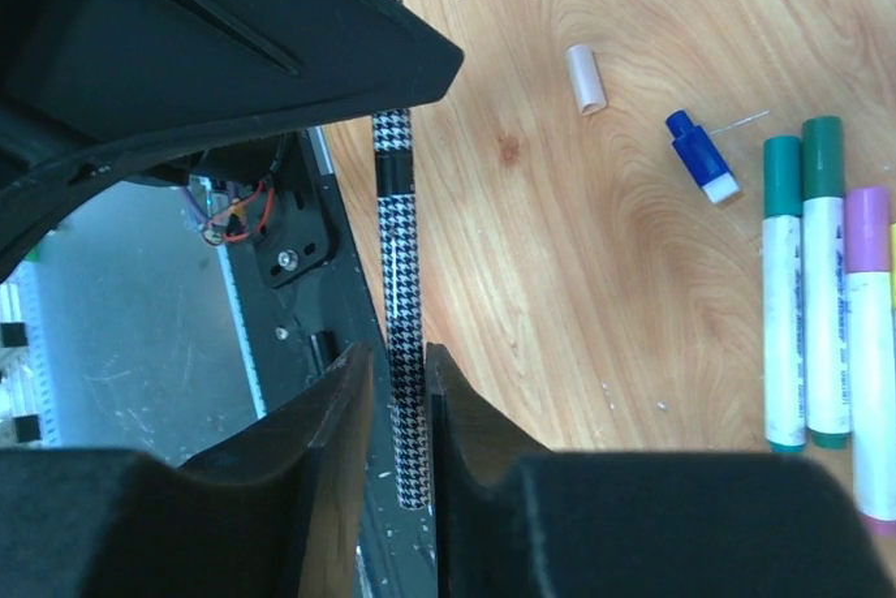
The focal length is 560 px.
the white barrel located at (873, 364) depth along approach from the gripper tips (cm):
2.3
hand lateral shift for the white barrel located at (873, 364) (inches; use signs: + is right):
+6.5
